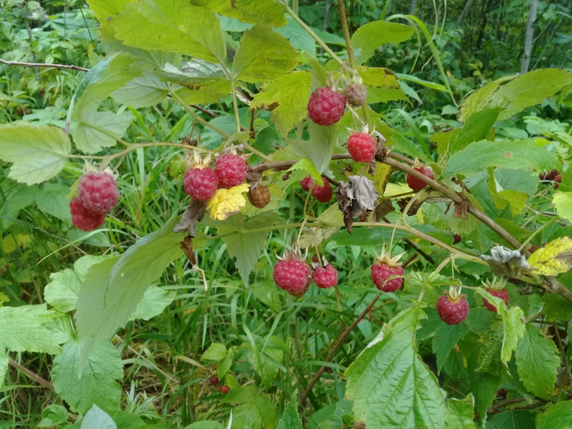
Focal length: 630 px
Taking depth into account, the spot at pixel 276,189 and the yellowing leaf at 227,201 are 64 millimetres apart.
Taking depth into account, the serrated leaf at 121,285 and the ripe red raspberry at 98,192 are 60 millimetres apart.
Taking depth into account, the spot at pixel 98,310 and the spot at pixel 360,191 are 132 millimetres apart.
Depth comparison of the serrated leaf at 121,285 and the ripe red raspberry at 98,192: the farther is the serrated leaf.
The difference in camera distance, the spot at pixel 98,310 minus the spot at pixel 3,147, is 44 millimetres.
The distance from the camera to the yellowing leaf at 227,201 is 262 millimetres.
